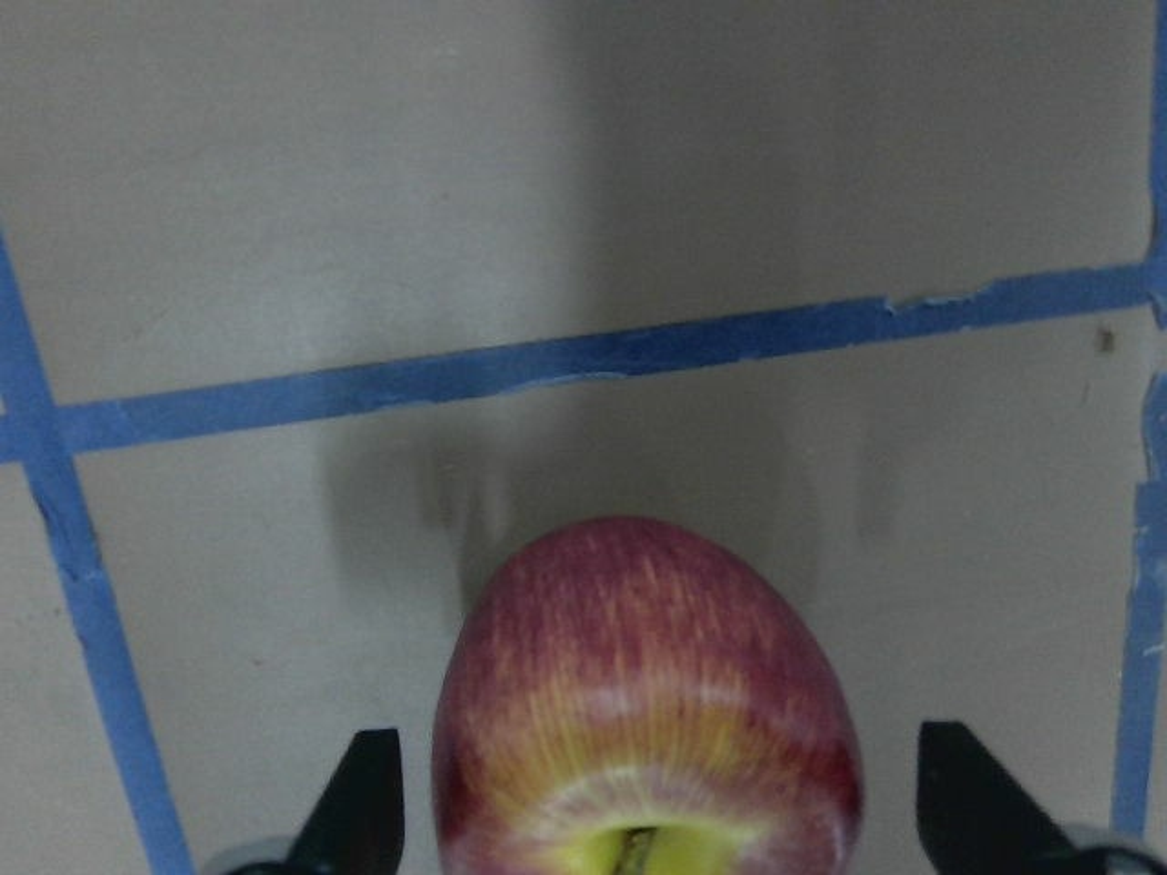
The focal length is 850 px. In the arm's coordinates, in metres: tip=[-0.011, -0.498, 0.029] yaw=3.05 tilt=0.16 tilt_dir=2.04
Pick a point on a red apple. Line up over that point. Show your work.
Red apple: at (642, 710)
Where the gripper would land: (654, 743)
Error right in the picture ≈ -0.005 m
Error up in the picture ≈ 0.024 m
Picture right, in the arm's axes = (cos(yaw), sin(yaw)) = (cos(3.05), sin(3.05)) = (-0.996, 0.091)
Picture up, in the arm's axes = (-sin(yaw), cos(yaw)) = (-0.091, -0.996)
Move = error right × picture right + error up × picture up = -0.005 × (-0.996, 0.091) + 0.024 × (-0.091, -0.996) = (0.003, -0.024) m
Target = tip + move = (-0.011, -0.498) + (0.003, -0.024) = (-0.008, -0.522) m
Length of the move = √(0.003² + (-0.024)²) = 0.024 m
Lined up to begin with (within 0.02 m)? 0.024 ≥ 0.02, so no
